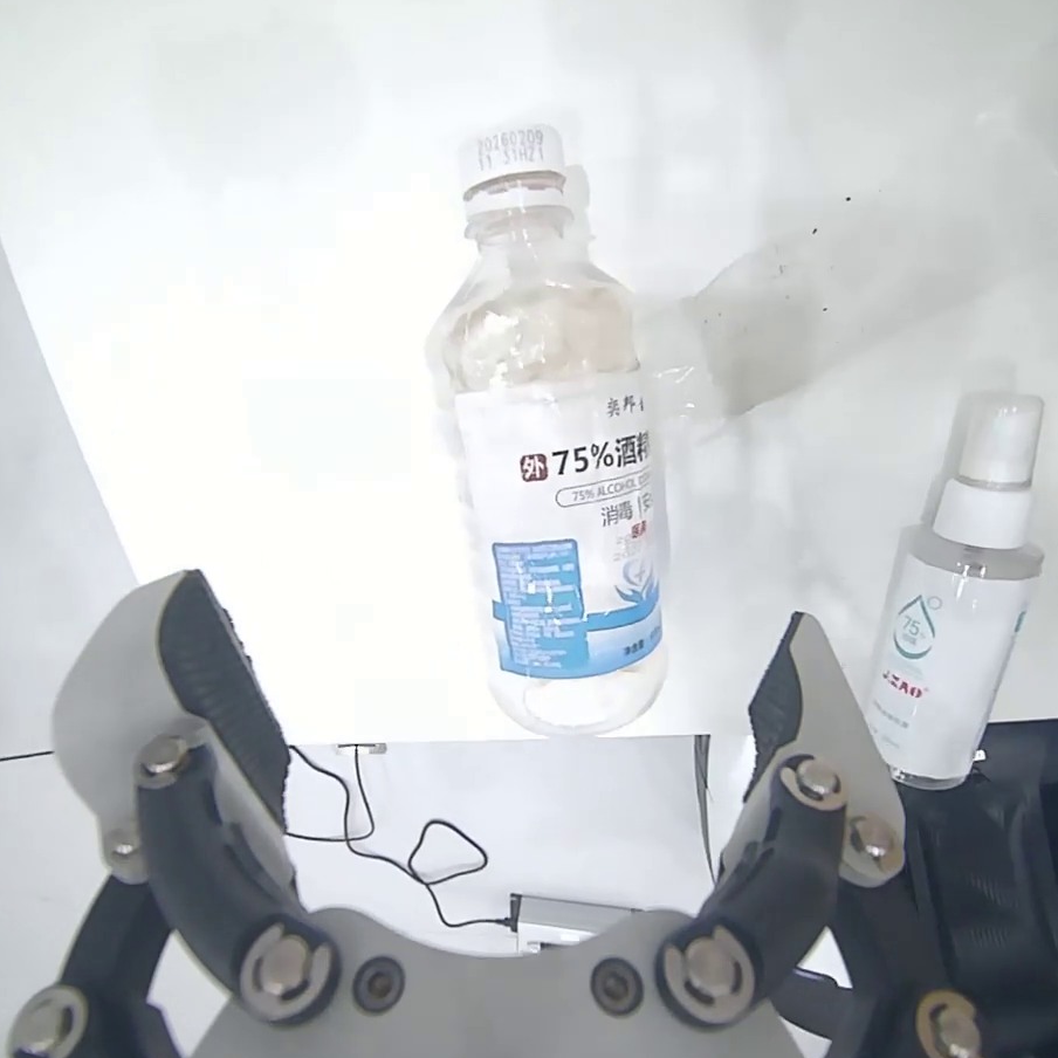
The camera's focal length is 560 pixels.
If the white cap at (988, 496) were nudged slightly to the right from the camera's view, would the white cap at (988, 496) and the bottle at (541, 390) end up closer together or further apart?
further apart

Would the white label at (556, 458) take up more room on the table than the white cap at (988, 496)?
yes

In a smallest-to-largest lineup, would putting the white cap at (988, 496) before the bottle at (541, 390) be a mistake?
no

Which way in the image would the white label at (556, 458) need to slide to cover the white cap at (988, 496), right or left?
right

